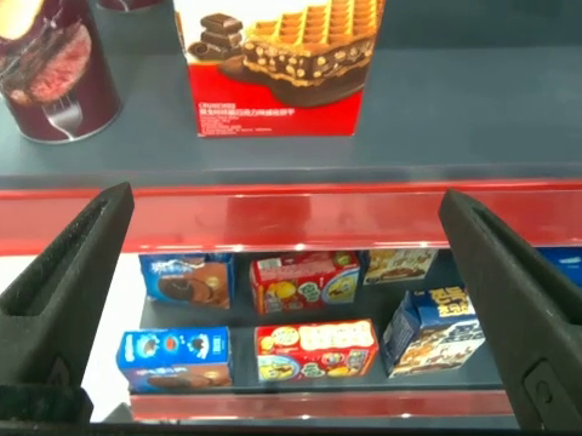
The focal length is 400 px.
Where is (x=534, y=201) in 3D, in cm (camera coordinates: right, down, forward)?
(13.9, -0.9, 24.1)

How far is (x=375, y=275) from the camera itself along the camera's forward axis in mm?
611

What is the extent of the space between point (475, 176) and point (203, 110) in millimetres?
162

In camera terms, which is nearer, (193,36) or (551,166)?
(193,36)

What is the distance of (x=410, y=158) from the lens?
0.780ft

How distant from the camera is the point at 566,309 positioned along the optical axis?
0.294 feet

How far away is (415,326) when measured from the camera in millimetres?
452

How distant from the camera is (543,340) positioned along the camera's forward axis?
85 mm

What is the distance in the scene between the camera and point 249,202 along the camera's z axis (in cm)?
22.2

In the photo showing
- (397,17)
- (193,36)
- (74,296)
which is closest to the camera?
(74,296)

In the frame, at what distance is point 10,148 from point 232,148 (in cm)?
13.6

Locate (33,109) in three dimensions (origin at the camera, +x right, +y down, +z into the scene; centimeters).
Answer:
(-15.0, -6.3, 21.7)

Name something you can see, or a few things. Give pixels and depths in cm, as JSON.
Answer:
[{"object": "maroon chip can", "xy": [49, 73], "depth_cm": 20.6}, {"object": "red-and-white wafer box", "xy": [279, 67], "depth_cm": 21.1}]

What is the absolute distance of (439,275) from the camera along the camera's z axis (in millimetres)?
634

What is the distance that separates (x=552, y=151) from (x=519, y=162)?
0.083 ft

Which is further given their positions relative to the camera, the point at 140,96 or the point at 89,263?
the point at 140,96

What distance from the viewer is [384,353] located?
53.8cm

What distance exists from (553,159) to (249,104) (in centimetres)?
17.9
